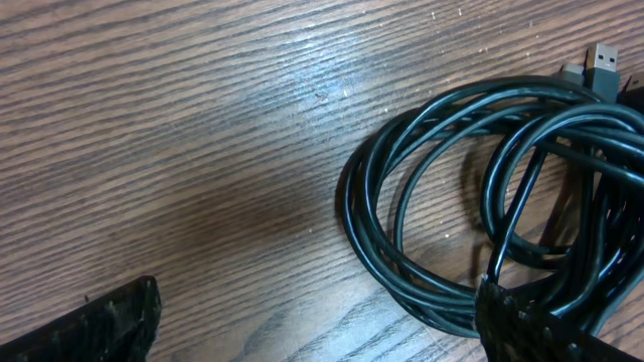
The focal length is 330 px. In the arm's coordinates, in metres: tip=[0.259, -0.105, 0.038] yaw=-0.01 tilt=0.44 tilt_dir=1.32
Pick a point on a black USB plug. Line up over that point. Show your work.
Black USB plug: pixel (602, 75)
Where the gripper would land: (308, 255)
Error right in the image: about 0.133 m
Error up in the image: about 0.081 m
Image right, in the arm's axes = (cos(yaw), sin(yaw)) = (cos(-0.01), sin(-0.01)) = (1.000, -0.010)
Image up, in the arm's axes = (-sin(yaw), cos(yaw)) = (0.010, 1.000)
Move = error right * image right + error up * image up = 0.133 * (1.000, -0.010) + 0.081 * (0.010, 1.000) = (0.134, 0.080) m
Goal = tip + move = (0.259, -0.105) + (0.134, 0.080) = (0.393, -0.025) m
Length of the move = sqrt(0.134^2 + 0.080^2) = 0.156 m
Lined up before the move (within 0.02 m)? 0.156 >= 0.02, so no
